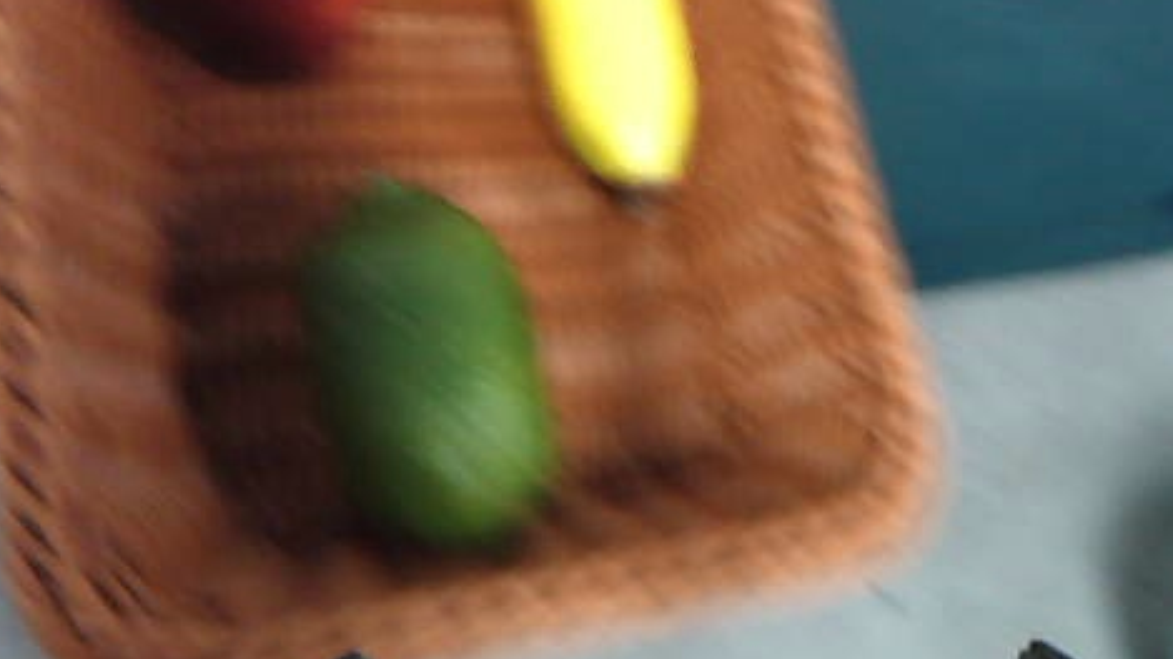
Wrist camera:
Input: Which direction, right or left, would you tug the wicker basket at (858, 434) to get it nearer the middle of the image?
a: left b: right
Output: a
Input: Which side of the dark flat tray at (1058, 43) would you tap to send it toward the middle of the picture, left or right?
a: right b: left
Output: a
